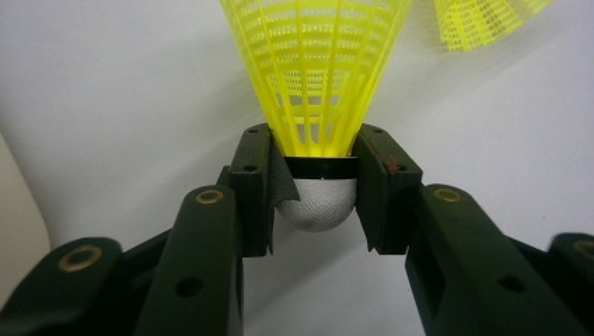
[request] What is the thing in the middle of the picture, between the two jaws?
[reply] A yellow shuttlecock
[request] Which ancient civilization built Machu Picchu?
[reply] The Inca
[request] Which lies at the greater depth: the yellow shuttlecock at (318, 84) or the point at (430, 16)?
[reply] The point at (430, 16)
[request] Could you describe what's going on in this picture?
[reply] A dark two-fingered gripper is closed around the base of a bright yellow item with a mesh skirt, seen against a plain pale surface. Part of another yellow mesh item shows at the top right, and a smooth off-white shape is at the left edge.
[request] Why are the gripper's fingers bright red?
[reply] They aren't red; the gripper's fingers are dark, nearly black.
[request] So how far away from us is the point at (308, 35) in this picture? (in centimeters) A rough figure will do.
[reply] 9 centimeters
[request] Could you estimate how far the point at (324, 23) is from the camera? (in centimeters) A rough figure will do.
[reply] 9 centimeters
